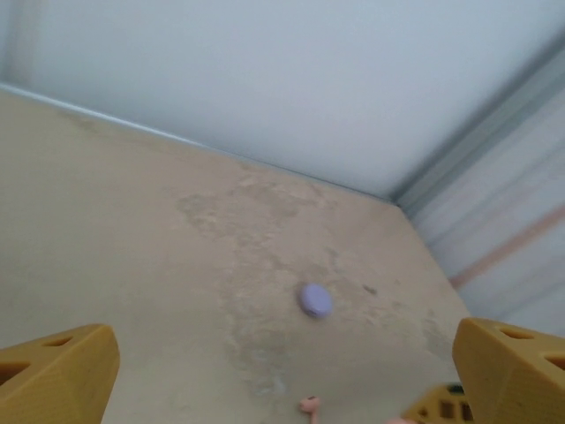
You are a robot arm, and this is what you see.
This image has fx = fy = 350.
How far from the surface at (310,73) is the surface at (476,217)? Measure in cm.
55.3

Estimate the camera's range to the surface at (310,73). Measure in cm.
67.1

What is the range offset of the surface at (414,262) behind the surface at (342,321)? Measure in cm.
26.5

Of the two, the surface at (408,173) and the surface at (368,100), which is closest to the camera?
surface at (368,100)

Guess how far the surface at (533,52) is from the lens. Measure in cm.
78.9

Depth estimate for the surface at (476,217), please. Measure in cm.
85.9

